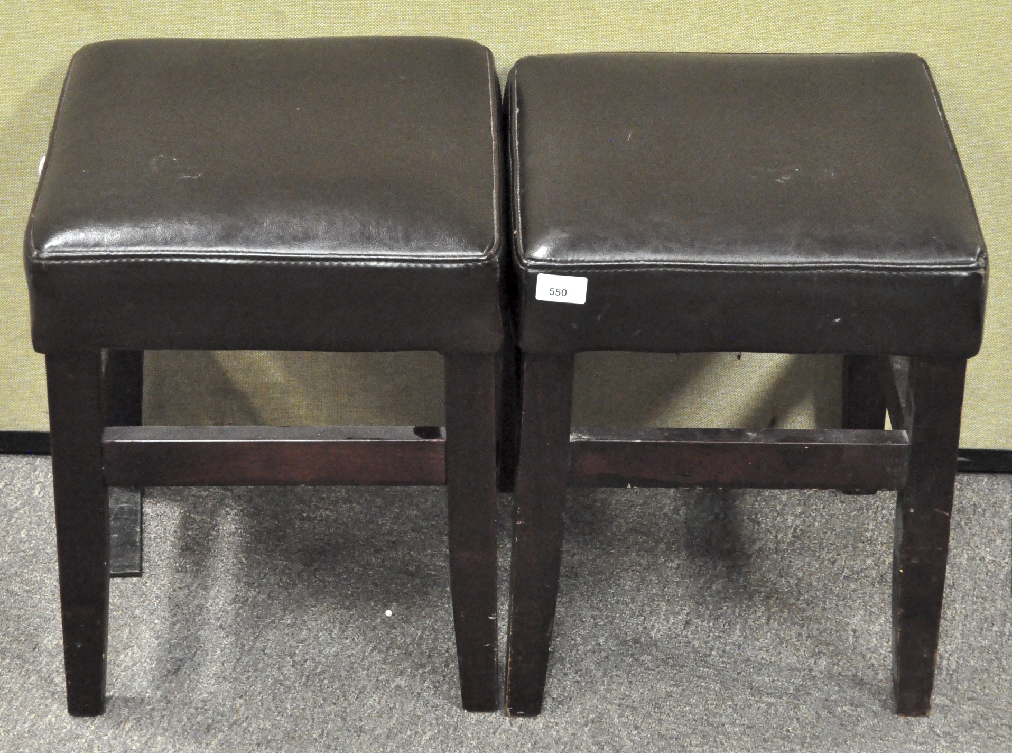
The actual length of the brown leather seat cushion at 272,200 is close to 0.41 metres.
The real-world width of the dark wooden stool leg at 79,523 is close to 0.05 metres.
The vector from the brown leather seat cushion at 272,200 to the dark wooden stool leg at 79,523 has a length of 0.37 metres.
